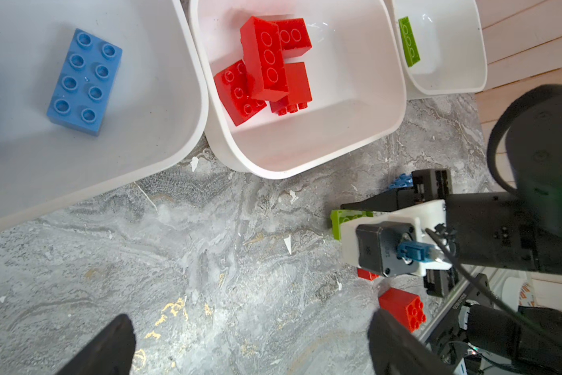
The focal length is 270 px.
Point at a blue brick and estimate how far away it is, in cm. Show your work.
Location: (92, 60)
Edges: (71, 128), (98, 38)
Size in pixels = √((98 − 71)² + (128 − 38)²) = 94 px
Actual size ≈ 6.4 cm
Depth = focal length × actual size ÷ size in pixels = 270 × 6.4 ÷ 94 = 18.4 cm
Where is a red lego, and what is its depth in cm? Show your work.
Location: (260, 33)
Edges: (244, 62), (282, 56)
Size in pixels = √((282 − 244)² + (62 − 56)²) = 38 px
Actual size ≈ 3.6 cm
Depth = focal length × actual size ÷ size in pixels = 270 × 3.6 ÷ 38 = 25.6 cm
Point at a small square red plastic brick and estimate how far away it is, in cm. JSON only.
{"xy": [230, 80], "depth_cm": 24.1}
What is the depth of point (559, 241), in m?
0.173
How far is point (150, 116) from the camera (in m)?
0.227
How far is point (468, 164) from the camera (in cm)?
50.6
